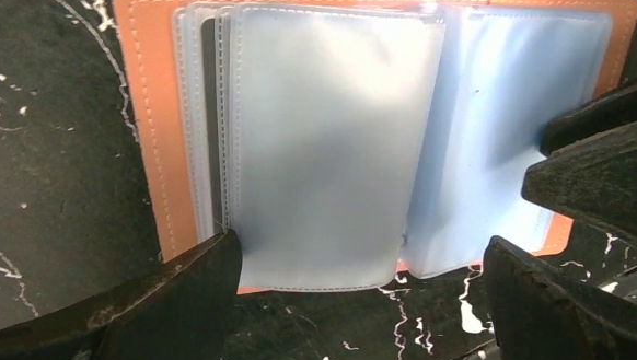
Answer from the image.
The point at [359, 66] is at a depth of 4.9 in.
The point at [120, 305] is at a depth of 3.6 in.
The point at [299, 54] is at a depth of 4.8 in.
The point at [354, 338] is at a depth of 8.0 in.
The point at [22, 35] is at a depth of 4.8 in.
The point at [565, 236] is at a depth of 7.5 in.
